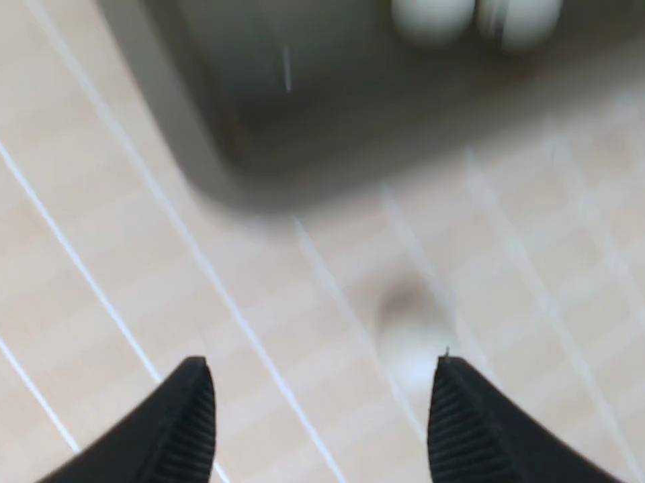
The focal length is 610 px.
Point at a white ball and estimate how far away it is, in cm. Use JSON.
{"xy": [516, 22], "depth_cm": 28.9}
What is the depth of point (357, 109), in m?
0.30
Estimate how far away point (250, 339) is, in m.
0.29
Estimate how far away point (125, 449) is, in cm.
8.1
